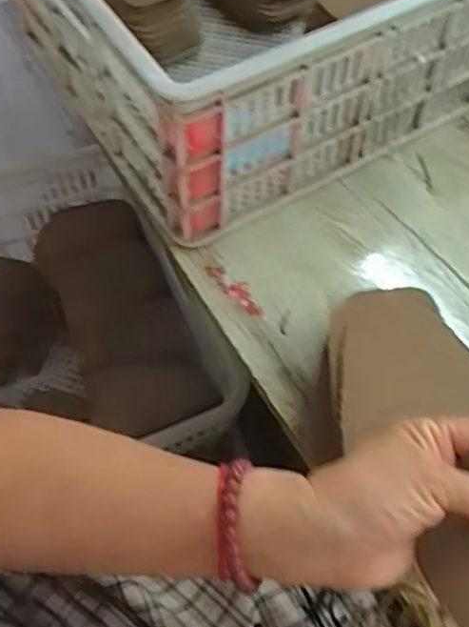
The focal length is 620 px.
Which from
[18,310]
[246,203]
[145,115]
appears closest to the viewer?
[145,115]

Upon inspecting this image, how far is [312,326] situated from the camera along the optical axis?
0.540 metres

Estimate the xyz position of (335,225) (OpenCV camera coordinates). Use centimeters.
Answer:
(10.0, -9.0, 60.4)

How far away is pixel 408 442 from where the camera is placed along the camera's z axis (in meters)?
0.322

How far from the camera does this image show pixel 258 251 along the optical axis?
58.2cm

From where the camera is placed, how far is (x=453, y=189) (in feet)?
2.046

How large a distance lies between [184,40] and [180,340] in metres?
0.396

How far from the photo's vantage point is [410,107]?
0.612 meters

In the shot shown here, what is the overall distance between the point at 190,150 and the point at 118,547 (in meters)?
0.286

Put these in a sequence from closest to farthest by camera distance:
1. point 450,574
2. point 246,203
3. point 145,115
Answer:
point 450,574, point 145,115, point 246,203

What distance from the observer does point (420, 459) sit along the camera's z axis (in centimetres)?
31.4

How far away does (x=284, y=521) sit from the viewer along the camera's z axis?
0.309 metres

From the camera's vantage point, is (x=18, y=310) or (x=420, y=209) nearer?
(x=420, y=209)

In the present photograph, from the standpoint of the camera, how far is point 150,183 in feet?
1.940

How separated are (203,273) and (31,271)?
46.4 centimetres

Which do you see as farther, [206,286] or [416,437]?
[206,286]

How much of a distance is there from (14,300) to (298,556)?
734 mm

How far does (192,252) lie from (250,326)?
9.7 centimetres

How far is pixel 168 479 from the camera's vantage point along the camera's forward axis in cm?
32.9

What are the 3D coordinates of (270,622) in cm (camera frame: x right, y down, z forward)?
(2.4, 19.9, 42.6)

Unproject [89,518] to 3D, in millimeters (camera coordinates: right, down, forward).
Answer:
(-72, 100, 320)

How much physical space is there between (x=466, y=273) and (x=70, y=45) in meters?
0.459
